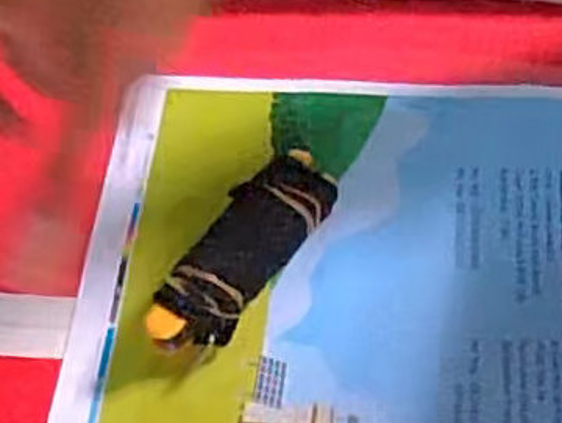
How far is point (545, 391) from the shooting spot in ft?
1.131

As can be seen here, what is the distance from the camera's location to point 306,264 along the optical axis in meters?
0.390

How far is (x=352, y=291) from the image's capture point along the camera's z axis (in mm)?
379

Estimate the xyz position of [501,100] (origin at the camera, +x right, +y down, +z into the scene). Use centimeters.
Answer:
(10.1, -5.2, 42.0)

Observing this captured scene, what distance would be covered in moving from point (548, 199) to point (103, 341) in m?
0.196

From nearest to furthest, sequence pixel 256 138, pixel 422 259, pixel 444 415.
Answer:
1. pixel 444 415
2. pixel 422 259
3. pixel 256 138

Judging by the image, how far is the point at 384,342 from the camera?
14.37 inches

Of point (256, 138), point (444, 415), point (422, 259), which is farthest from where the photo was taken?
point (256, 138)

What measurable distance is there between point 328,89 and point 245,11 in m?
0.057

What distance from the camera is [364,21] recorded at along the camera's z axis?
459 mm

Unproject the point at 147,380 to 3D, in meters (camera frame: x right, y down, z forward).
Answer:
(-0.052, 0.067, 0.371)

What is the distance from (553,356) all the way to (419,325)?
0.056 metres

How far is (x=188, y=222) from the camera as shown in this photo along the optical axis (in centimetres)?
40.8

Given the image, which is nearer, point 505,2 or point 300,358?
point 300,358

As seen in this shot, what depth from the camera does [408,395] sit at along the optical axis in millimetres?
351

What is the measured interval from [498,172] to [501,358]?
8.8 centimetres

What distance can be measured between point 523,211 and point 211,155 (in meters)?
0.139

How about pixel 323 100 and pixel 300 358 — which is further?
pixel 323 100

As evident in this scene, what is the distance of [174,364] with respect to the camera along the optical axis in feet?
1.220

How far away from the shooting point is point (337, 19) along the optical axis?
0.460 metres

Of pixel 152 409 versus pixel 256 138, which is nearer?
pixel 152 409

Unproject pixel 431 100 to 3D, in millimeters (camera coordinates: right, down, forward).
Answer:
(70, -52, 427)
